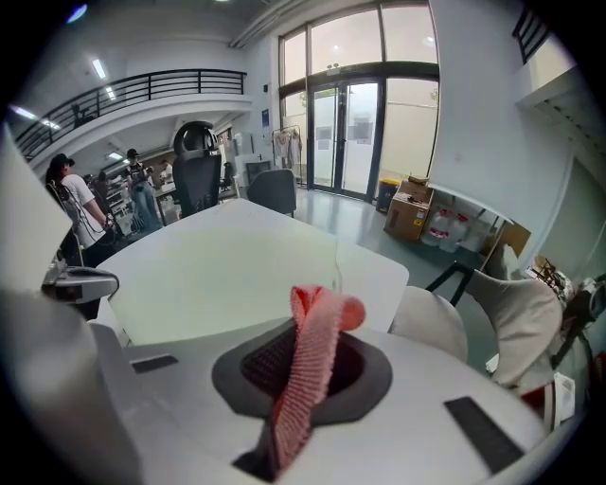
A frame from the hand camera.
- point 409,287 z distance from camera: 0.579 m
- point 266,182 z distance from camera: 1.036 m
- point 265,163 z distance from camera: 3.627 m
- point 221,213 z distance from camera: 0.476 m
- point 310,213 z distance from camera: 2.416 m
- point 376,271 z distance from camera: 0.245 m
